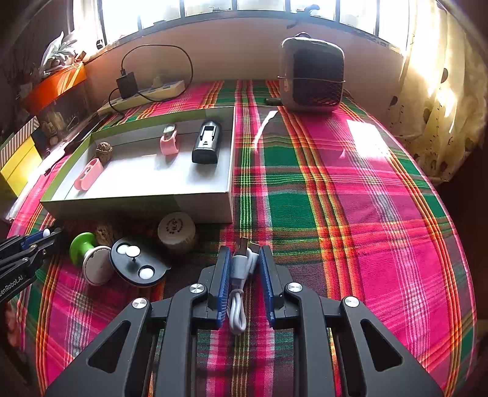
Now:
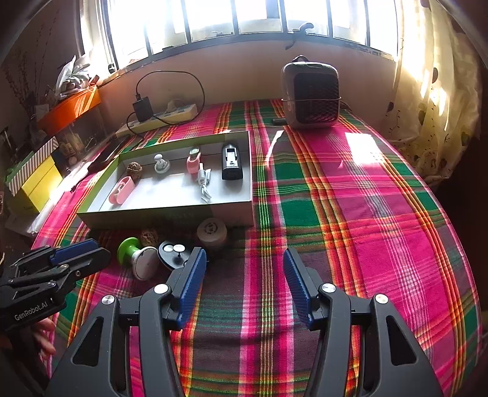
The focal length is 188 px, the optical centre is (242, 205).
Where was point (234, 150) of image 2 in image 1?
[213, 128]
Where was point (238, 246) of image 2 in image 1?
[209, 250]
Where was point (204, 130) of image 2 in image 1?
[188, 107]
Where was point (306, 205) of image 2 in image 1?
[300, 200]
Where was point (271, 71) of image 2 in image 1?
[270, 50]
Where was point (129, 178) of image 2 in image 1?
[96, 160]
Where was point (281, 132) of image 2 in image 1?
[274, 112]
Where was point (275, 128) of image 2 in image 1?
[268, 107]
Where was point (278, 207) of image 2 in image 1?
[264, 201]
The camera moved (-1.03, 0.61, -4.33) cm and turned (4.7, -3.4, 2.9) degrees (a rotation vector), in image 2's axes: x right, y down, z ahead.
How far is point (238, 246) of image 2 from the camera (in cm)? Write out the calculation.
Match in image 1: (209, 250)
Lens distortion: small
Corrected for the turn = (209, 250) rotated by (-4.7, 3.4, -2.9) degrees = (222, 268)
Shift in y = 268 - 246 = 22 px
Pixels from centre = 268 - 205 = 63 px
Depth = (focal length * move down - pixels from centre * move ahead) / shift = (188 * 0.61 - 63 * (-4.33)) / 22 = (114.68 - (-272.79)) / 22 = 387.47 / 22 = 17.6 cm
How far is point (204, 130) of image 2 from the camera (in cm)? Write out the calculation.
Match in image 1: (188, 107)
Lens distortion: too large to triangulate
Depth by eye: about 37.8 cm
